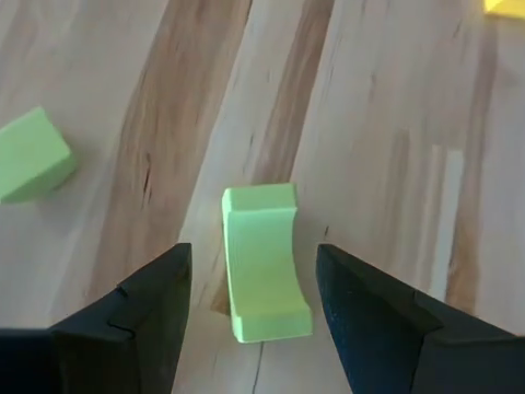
Zoomed in at the bottom of this image and scrolling up, which of the light green arched block at <260, 263> or the green cube at <21, 155> comes into view first?
=> the light green arched block
Sweeping upward from the bottom border of the picture, would the light green arched block at <260, 263> be reached before the green cube at <21, 155>?
=> yes
Two claims: the green cube at <21, 155> is to the left of the light green arched block at <260, 263>, or the green cube at <21, 155> is to the right of the light green arched block at <260, 263>, from the camera's view. Which direction appears in the true claim: right or left?
=> left
If the image is cropped to the columns between its right edge and the light green arched block at <260, 263>'s center, is the green cube at <21, 155>'s center inside the crop?
=> no
